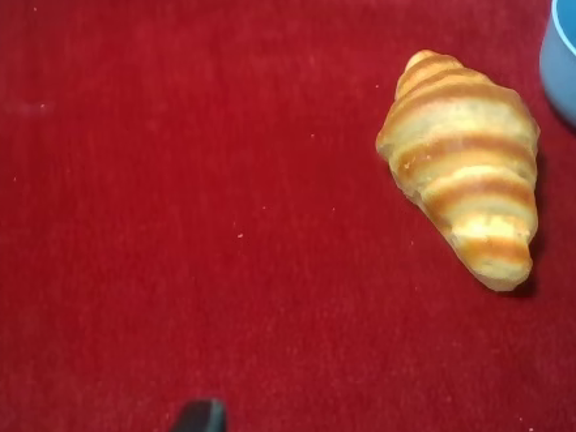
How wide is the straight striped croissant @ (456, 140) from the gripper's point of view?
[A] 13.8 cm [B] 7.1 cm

[B]

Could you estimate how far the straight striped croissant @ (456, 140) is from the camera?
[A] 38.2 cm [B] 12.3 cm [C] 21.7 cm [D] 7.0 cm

[A]

